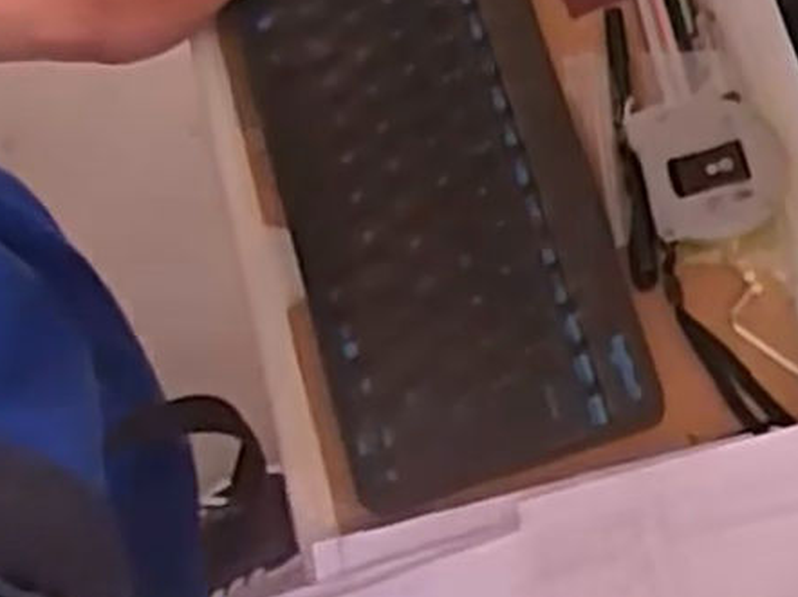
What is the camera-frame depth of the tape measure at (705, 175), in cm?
60.1
